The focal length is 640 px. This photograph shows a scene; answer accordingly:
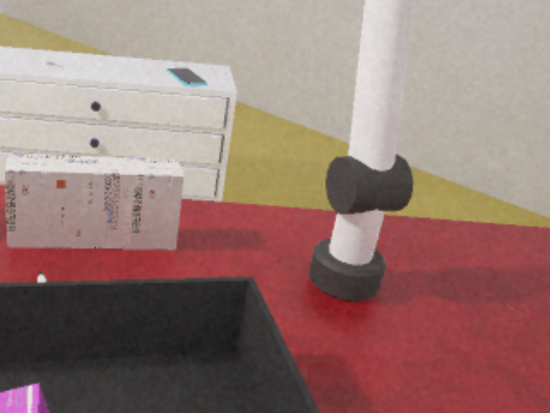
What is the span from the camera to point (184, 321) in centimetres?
50.4

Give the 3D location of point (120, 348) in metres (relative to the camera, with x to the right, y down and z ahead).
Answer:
(-0.122, 0.113, 0.498)

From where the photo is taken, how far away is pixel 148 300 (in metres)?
0.484

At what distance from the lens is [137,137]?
174.4 centimetres

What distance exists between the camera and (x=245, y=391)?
1.634ft

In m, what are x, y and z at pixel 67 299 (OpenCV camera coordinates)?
(-0.154, 0.069, 0.461)

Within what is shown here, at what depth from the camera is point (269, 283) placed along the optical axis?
641mm

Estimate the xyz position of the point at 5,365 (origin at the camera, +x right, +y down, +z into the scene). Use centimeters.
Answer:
(-20.6, 12.3, 46.9)

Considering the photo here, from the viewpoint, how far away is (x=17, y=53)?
5.838 ft

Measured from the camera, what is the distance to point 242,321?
1.703ft

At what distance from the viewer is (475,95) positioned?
8.882ft

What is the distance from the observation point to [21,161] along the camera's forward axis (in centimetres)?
59.5
